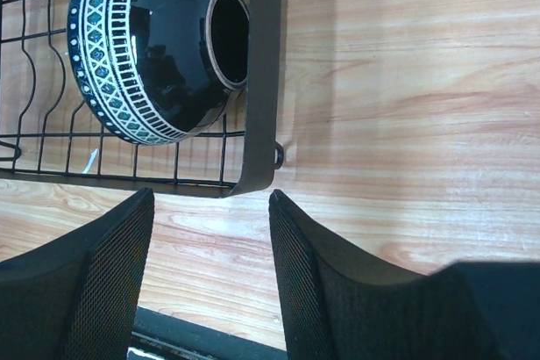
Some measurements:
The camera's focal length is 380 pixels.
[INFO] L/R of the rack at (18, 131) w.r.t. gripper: Left
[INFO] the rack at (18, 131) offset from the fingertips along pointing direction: 0.17 m
